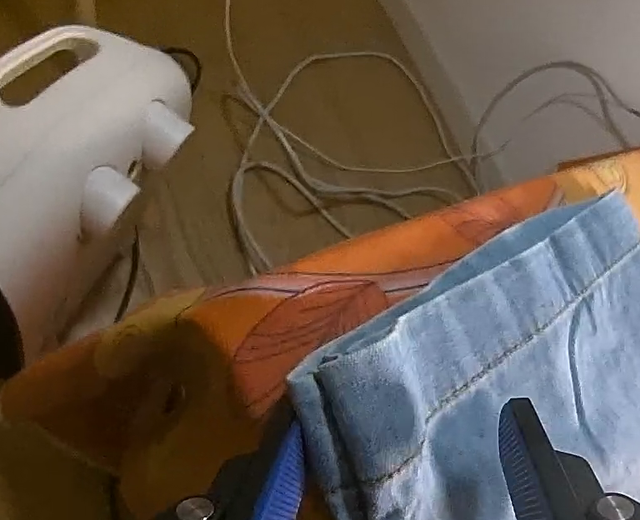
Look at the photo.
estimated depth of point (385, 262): 6.3 inches
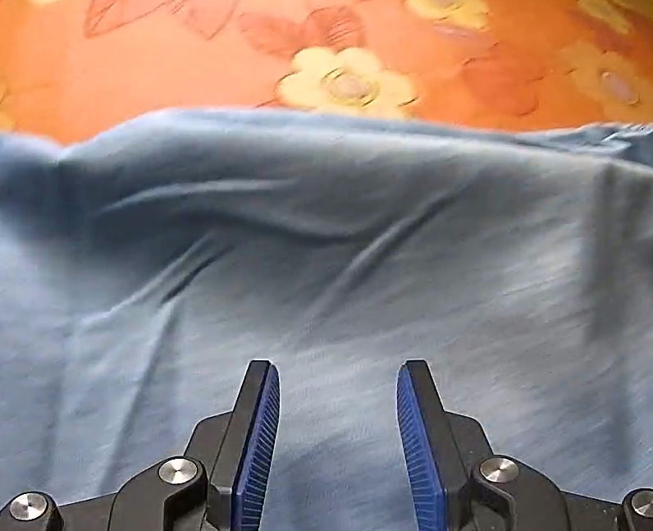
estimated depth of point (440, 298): 6.2 inches
